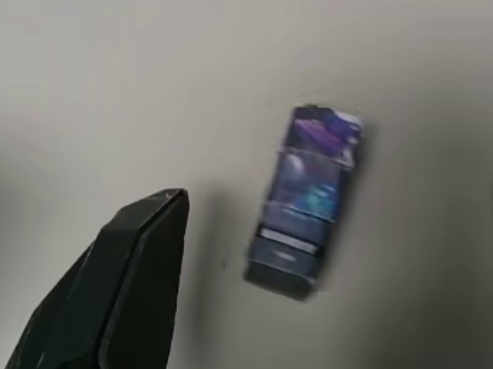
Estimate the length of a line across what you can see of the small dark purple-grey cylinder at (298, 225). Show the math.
Physical size: about 4.6 cm
Endpoints: (277, 293), (336, 110)
Apparent size = sqrt((336 - 277)^2 + (293 - 110)^2) = 192 px
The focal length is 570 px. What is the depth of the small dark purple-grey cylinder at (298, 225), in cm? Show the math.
Distance = focal length * physical size / apparent size = 570 * 4.6 / 192 = 13.7 cm
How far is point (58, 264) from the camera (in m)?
0.140
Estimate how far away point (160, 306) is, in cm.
10.5
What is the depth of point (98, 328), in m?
0.079
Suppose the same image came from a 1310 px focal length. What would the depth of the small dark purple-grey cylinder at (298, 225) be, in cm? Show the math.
Distance = focal length * physical size / apparent size = 1310 * 4.6 / 192 = 31.4 cm
